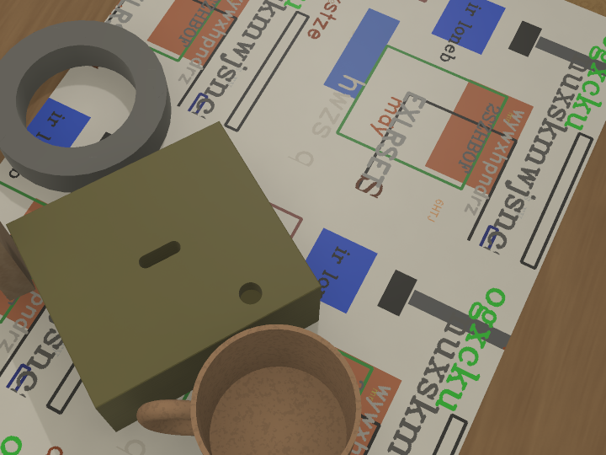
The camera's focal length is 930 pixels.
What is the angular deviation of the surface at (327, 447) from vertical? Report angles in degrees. 90 deg
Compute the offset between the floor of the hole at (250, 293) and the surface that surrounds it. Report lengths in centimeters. 1.1 cm
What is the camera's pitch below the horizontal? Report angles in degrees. 66 deg
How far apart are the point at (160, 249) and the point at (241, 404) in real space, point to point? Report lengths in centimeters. 10.1 cm
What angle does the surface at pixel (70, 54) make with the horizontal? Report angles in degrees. 90 deg
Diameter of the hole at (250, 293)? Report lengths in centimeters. 1.3 cm
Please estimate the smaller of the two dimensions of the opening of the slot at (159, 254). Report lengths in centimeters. 0.8 cm
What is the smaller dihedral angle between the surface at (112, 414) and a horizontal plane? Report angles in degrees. 90 deg
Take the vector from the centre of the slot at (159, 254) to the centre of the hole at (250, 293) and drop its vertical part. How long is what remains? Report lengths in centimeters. 5.5 cm
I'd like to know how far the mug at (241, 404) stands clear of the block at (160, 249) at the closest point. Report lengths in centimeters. 0.5 cm
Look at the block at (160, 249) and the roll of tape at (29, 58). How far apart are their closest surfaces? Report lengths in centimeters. 2.4 cm
